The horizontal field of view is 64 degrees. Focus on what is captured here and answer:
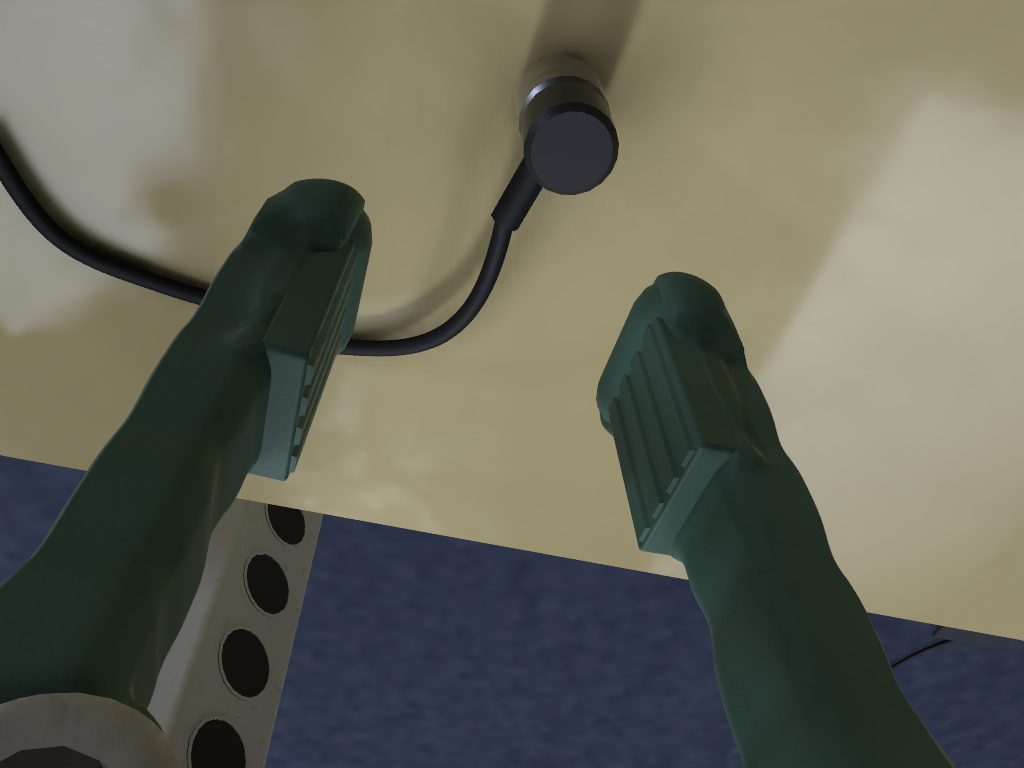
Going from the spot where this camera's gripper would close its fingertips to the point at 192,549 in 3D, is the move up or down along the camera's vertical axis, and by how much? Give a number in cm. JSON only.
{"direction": "down", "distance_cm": 2.8}

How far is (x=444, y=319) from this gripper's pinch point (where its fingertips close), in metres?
0.115

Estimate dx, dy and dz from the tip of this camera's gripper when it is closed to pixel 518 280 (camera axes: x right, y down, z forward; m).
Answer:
(0.005, -0.018, 0.105)

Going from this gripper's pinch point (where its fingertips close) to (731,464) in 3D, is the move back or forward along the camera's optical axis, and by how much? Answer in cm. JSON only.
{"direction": "back", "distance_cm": 3.0}

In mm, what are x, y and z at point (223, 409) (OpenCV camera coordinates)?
(-31, 3, 87)

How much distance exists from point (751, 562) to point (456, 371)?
0.171 metres

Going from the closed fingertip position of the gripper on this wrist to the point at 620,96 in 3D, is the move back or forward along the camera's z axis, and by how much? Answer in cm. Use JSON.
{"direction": "forward", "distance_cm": 7.4}

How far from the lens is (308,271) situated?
109mm

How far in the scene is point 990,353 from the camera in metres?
0.259

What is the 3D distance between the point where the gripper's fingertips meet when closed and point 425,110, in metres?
0.097

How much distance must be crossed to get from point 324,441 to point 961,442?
8.60 inches

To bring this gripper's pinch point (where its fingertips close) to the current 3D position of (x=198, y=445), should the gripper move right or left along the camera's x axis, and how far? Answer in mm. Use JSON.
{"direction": "left", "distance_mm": 28}

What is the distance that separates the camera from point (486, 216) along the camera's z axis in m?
0.228

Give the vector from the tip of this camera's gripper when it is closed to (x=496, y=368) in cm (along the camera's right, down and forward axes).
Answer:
(-0.2, 0.7, 12.4)

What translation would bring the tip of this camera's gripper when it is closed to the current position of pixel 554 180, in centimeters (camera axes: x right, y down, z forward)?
(1.3, -3.3, 4.7)

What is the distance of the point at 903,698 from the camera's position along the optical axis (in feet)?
0.269

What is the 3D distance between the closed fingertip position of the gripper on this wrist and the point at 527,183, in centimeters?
7.6

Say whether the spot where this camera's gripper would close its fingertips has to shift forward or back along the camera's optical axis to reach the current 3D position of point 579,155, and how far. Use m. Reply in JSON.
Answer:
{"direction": "forward", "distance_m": 0.043}

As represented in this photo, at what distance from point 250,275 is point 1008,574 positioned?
1.082 feet

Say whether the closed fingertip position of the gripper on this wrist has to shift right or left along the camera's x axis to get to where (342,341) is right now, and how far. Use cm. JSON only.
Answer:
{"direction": "left", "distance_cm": 2.4}
